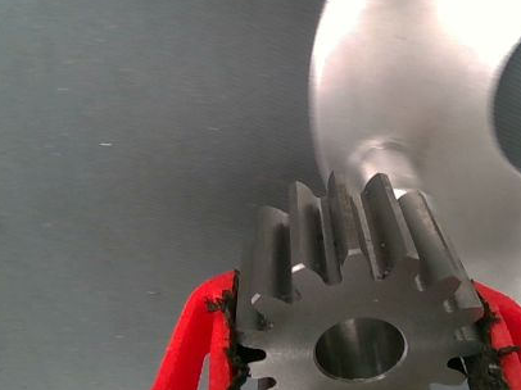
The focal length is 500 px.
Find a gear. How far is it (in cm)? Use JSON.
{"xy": [361, 305], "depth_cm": 7.6}
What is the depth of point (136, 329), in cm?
15.6
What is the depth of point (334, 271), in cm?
7.7
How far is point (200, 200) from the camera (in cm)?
13.6
